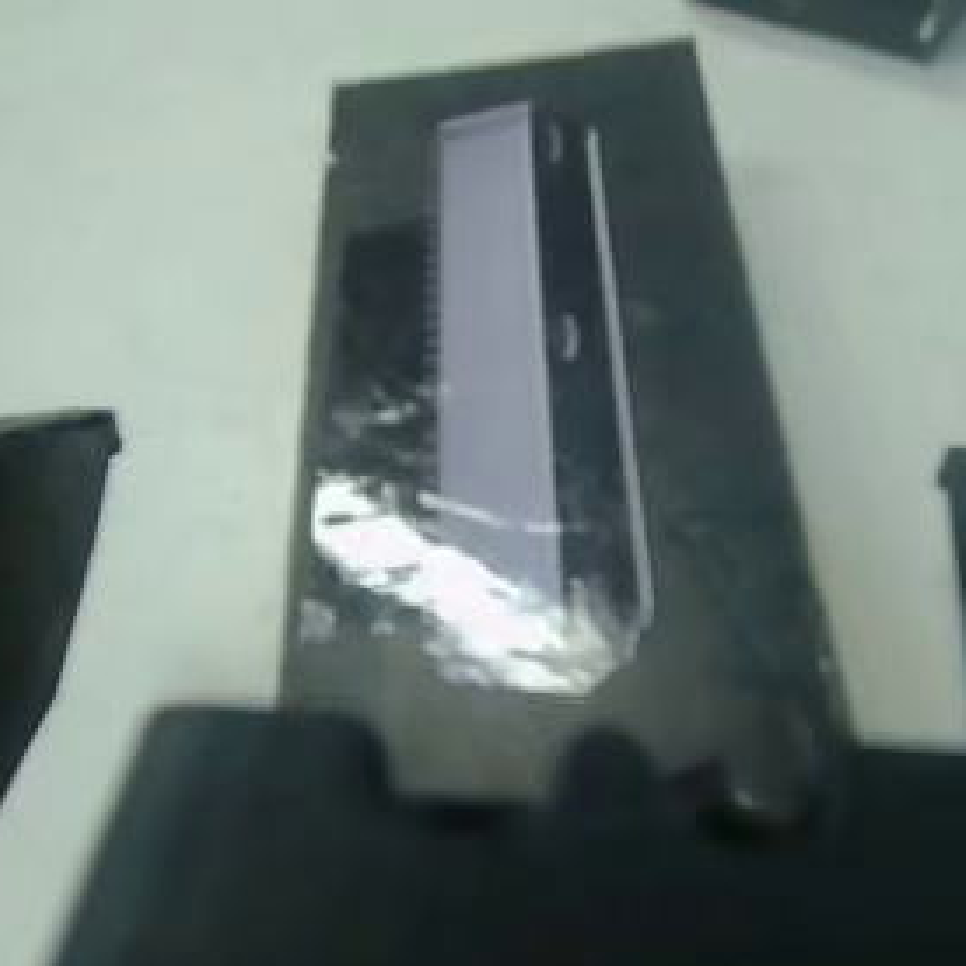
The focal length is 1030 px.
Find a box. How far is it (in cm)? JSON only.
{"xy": [551, 201], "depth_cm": 13.0}
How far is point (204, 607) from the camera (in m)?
0.133
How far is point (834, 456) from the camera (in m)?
0.134
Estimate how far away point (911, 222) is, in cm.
15.5
